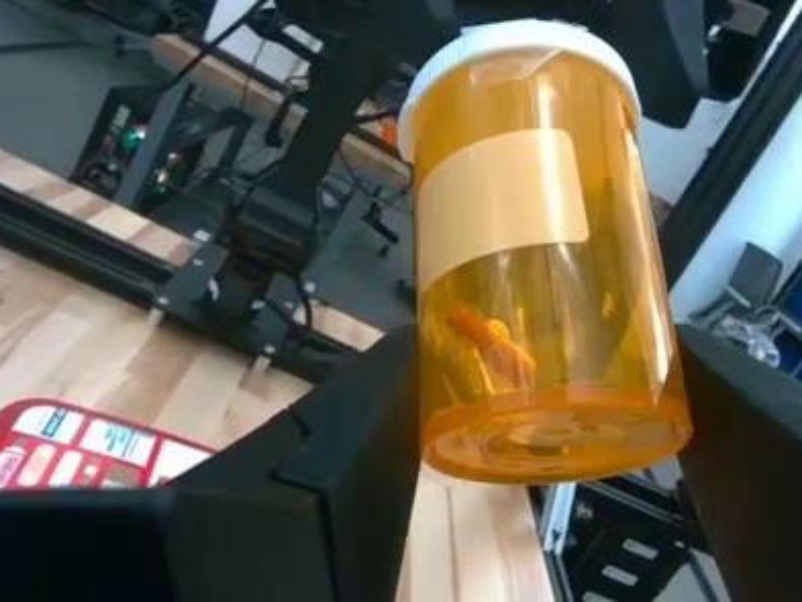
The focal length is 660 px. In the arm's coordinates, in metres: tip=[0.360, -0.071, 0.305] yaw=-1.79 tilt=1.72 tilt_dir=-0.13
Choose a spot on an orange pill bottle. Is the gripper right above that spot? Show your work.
Orange pill bottle: at (537, 256)
Spot straight below the gripper: (552, 356)
Gap right in the image ≈ -0.013 m
Gap up in the image ≈ -0.013 m (measured in the arm's xy plane; from this camera angle, the point appears above the landing spot)
Image right, in the arm's axes = (cos(yaw), sin(yaw)) = (cos(-1.79), sin(-1.79)) = (-0.217, -0.976)
Image up, in the arm's axes = (-sin(yaw), cos(yaw)) = (0.976, -0.217)
Move = gap right × image right + gap up × image up = -0.013 × (-0.217, -0.976) + (-0.013) × (0.976, -0.217) = (-0.010, 0.016) m
Target = tip + move = (0.360, -0.071) + (-0.010, 0.016) = (0.350, -0.055) m
Length of the move = √((-0.010)² + 0.016²) = 0.019 m
Lined up (within 0.02 m)? 0.019 < 0.02, so yes
